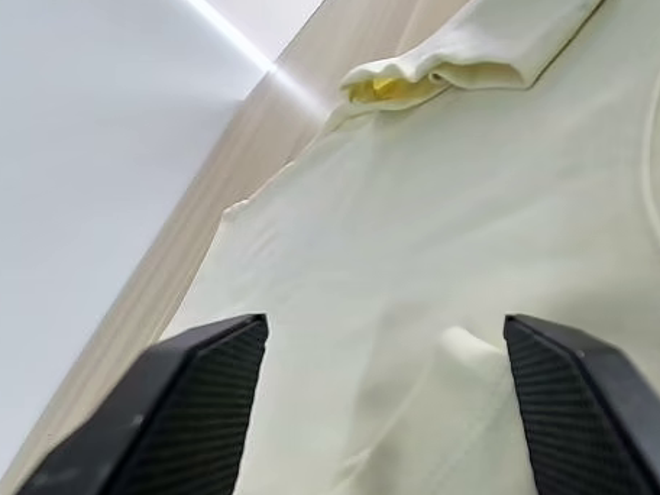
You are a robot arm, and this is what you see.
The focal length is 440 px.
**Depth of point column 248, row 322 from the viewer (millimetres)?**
94 millimetres or so.

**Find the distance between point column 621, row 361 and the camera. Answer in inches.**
That's 2.5 inches.

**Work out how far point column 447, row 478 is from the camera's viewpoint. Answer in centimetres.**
I'd say 10.5 centimetres.

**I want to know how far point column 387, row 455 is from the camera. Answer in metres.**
Its depth is about 0.120 metres.

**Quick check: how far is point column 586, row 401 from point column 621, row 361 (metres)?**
I get 0.011 metres.

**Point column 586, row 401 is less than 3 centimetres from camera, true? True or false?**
False

